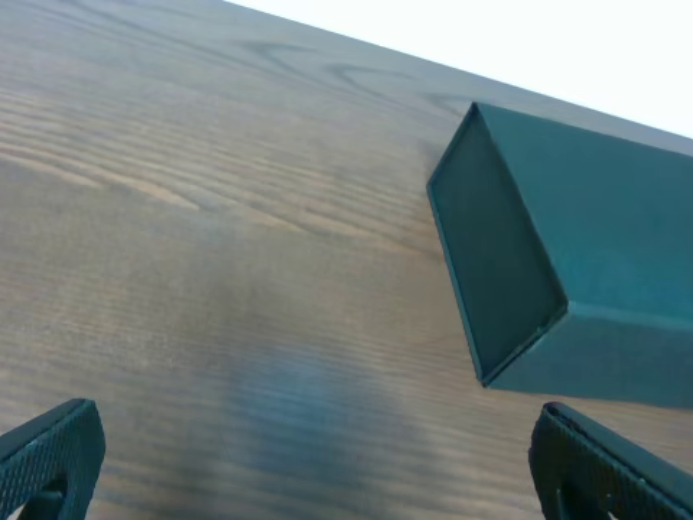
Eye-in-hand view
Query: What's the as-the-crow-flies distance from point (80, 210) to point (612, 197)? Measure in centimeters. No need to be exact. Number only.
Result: 33
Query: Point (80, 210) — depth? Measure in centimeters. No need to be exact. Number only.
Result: 27
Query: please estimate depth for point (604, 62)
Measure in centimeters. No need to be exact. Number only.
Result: 62
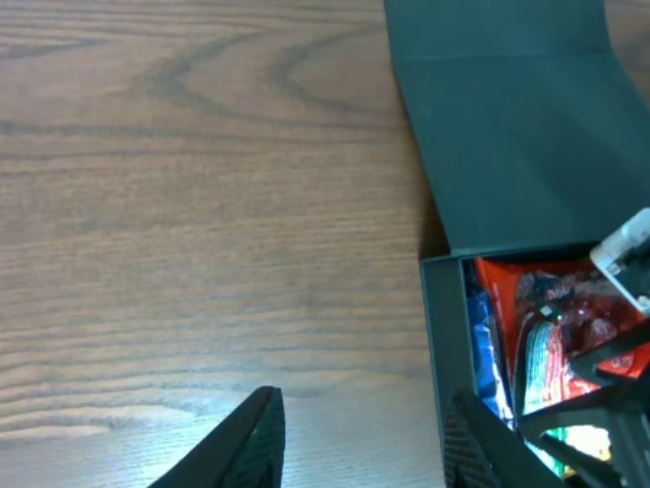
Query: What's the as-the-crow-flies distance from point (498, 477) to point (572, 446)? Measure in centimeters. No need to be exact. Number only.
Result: 23
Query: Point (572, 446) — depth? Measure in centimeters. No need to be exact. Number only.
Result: 24
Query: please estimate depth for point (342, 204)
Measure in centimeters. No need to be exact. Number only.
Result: 37
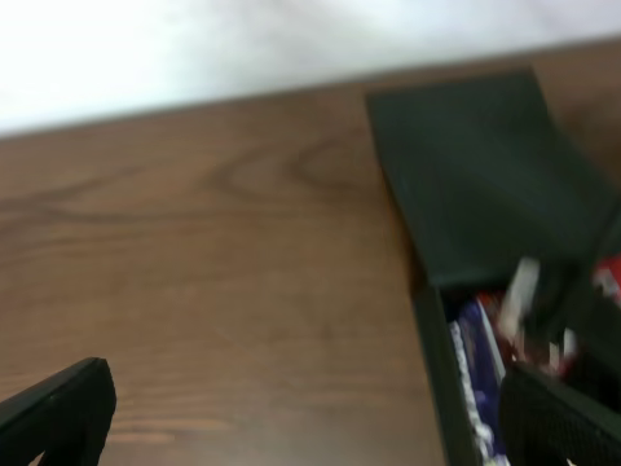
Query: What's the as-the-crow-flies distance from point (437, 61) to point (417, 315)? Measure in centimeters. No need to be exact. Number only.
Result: 31
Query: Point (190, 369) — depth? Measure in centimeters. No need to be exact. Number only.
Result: 40
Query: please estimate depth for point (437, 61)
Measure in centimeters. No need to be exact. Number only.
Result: 51
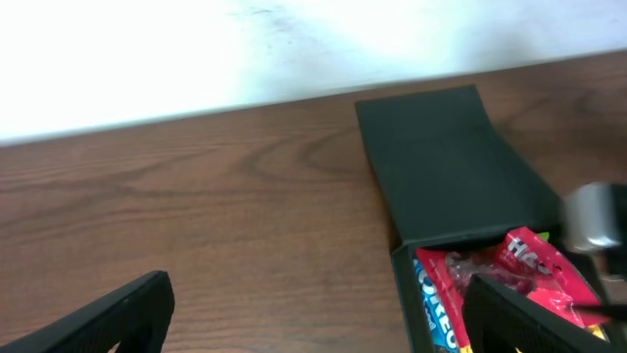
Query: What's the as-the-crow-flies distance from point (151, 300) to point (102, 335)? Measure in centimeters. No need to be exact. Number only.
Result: 2
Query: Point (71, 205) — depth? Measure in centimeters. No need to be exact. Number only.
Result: 46
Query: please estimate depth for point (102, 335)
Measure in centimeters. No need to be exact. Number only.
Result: 7
